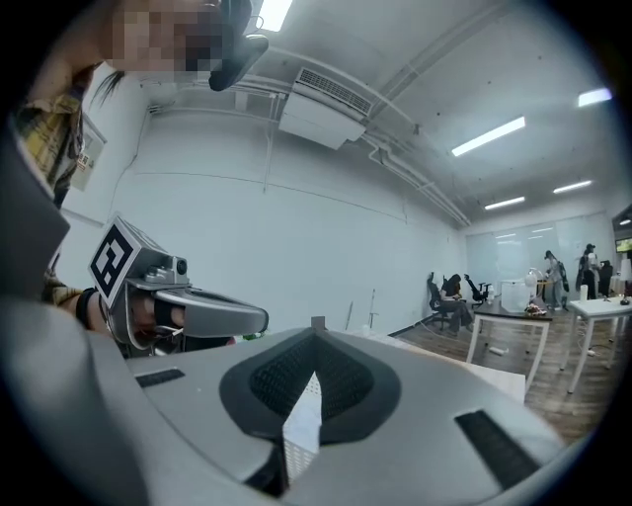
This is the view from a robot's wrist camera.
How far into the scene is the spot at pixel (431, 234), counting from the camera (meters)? 2.953 meters
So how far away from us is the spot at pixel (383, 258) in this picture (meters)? 2.184 meters
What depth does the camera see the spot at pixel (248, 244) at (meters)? 1.423 meters
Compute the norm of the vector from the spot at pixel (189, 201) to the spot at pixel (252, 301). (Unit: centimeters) 121.3 centimeters
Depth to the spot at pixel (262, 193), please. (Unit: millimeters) 1514 millimeters
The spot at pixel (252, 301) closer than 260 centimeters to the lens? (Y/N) Y
